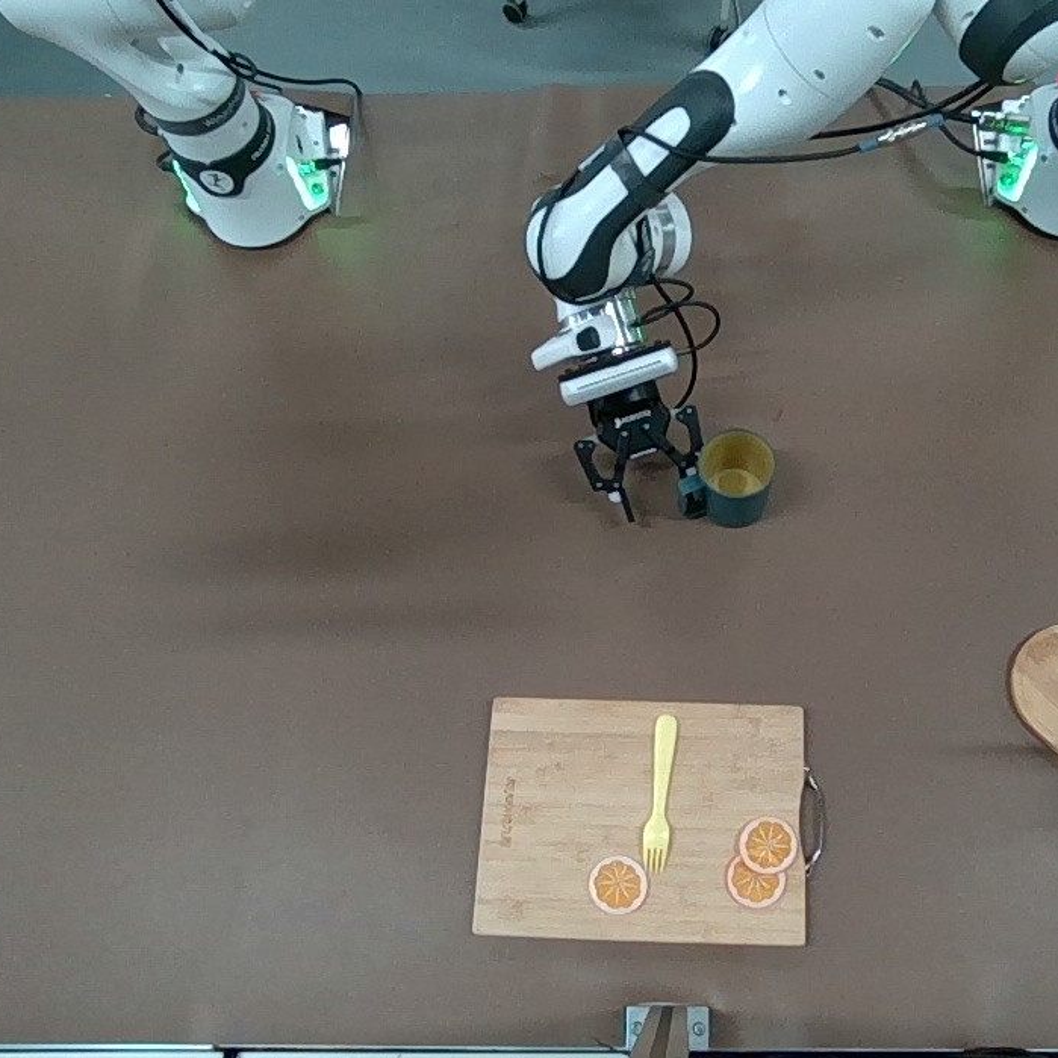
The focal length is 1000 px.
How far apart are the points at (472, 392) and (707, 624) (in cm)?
40.8
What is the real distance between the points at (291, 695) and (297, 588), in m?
0.12
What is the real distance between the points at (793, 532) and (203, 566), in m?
0.68
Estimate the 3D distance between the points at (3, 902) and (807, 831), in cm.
82.0
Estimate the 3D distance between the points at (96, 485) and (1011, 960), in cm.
113.4
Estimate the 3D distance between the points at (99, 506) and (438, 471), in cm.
39.7
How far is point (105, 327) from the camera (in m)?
1.26
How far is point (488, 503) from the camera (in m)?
1.16
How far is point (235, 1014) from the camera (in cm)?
97.3
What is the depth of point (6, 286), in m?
1.28
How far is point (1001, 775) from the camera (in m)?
1.04
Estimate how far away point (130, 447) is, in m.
1.20
